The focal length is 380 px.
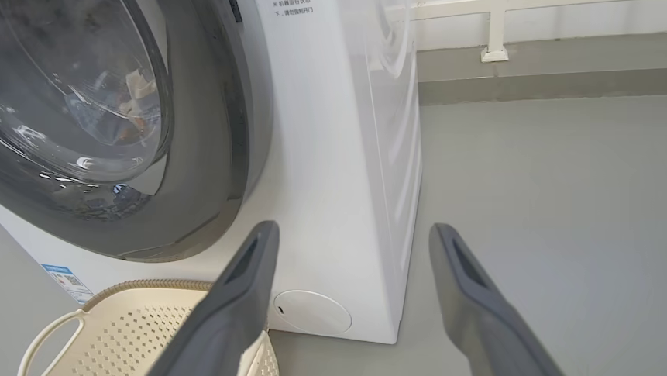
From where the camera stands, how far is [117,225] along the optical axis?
0.409 meters

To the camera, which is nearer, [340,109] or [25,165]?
[340,109]

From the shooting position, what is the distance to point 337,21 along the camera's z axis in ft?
0.812

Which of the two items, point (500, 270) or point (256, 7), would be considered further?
point (500, 270)

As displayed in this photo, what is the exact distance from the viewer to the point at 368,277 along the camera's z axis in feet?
1.346

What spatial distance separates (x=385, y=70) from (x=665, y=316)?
0.460 metres

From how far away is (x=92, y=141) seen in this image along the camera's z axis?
45.0 cm

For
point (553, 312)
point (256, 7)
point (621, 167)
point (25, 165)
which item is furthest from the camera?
point (621, 167)

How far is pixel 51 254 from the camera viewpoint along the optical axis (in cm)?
56.8

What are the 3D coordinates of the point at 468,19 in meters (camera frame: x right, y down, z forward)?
(0.346, -0.432, 0.942)

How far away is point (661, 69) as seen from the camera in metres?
0.785

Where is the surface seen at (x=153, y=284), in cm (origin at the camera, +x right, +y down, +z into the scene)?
(-23.7, 12.6, 51.1)

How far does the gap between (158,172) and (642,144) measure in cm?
83.7

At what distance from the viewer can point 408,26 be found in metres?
0.505

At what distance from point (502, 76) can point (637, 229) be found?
0.466 m

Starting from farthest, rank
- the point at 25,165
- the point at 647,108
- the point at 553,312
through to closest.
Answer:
1. the point at 647,108
2. the point at 553,312
3. the point at 25,165

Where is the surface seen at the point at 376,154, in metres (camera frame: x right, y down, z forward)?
(0.041, -0.032, 0.354)

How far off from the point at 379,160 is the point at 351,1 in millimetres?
148

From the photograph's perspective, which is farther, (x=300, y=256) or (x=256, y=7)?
(x=300, y=256)

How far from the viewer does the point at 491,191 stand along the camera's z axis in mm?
692

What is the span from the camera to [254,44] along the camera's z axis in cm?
27.2

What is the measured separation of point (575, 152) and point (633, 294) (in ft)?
1.083

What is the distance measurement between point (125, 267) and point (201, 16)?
16.45 inches
